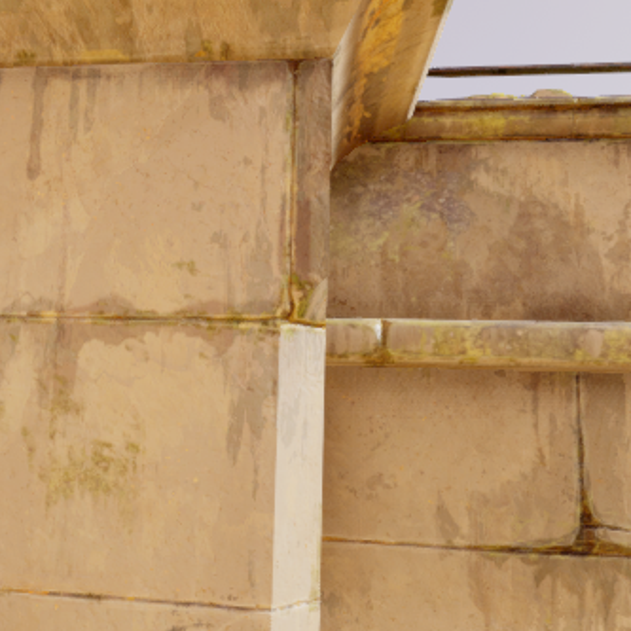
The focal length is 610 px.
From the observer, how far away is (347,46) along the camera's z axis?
1.29 m

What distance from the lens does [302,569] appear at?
3.62 ft

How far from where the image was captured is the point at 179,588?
1.04 meters

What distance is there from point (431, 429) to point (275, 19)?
112cm

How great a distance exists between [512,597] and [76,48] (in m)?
1.72

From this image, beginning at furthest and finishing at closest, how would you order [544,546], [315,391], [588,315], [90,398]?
[588,315] > [544,546] > [315,391] > [90,398]

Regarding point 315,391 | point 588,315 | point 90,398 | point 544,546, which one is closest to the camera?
point 90,398

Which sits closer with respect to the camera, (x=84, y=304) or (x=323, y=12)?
(x=84, y=304)

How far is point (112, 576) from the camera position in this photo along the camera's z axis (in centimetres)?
104

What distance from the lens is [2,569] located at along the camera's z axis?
103 centimetres

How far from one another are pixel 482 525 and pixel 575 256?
0.80 m

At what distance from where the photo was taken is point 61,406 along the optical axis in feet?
3.58

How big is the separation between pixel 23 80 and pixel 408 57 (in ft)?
2.91

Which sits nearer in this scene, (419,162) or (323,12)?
(323,12)

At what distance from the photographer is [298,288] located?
1149mm

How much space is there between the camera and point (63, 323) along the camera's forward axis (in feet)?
3.68

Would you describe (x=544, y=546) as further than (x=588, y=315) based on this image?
No

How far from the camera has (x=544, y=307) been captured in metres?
1.83

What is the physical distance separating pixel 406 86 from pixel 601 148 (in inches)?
25.2

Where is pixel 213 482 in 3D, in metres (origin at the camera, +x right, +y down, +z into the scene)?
(-0.19, 0.31, 1.08)

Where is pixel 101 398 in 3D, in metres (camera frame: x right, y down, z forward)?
(-0.41, 0.16, 1.10)

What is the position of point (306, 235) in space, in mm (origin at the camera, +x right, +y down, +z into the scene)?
(-25, -147, 1169)

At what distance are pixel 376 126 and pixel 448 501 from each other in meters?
1.08
